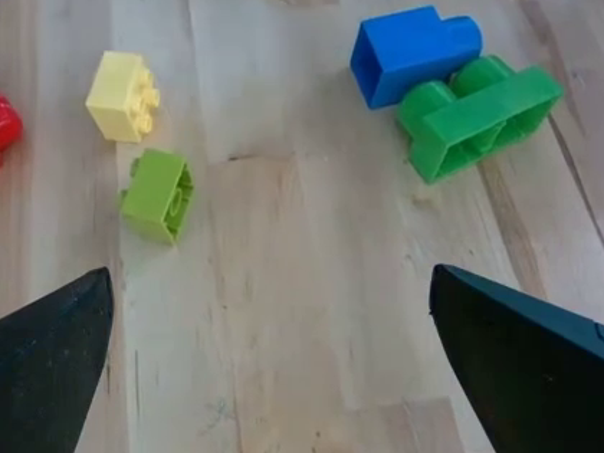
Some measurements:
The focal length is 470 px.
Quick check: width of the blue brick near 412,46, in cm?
3.6 cm.
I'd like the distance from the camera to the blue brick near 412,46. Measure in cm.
22.1 cm.
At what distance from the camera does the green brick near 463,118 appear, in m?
0.204 m.
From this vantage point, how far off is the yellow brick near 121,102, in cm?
21.6 cm.
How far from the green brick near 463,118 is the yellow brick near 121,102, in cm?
15.3 cm.
